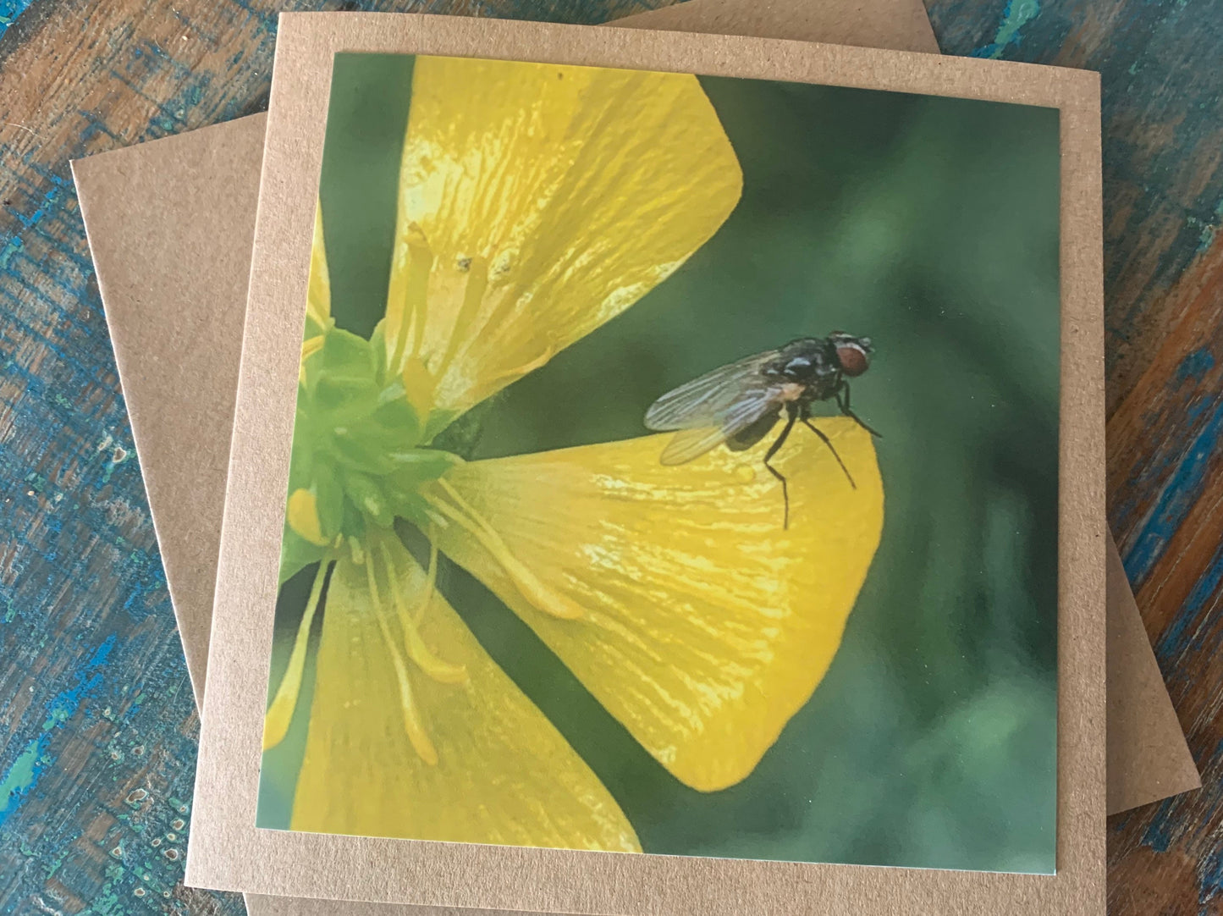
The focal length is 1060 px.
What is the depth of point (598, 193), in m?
0.180
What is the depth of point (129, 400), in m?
0.185
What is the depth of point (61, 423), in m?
0.190
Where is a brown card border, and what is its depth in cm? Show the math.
Pixel: (268, 483)
Opposite edges: (202, 740), (1097, 256)
Span in the image = sqrt((1097 - 202)^2 + (740 - 256)^2) = 1017 px
True span ≈ 16.9 cm
Distance from the camera = focal length * true span / span in the image = 1060 * 16.9 / 1017 = 17.6 cm
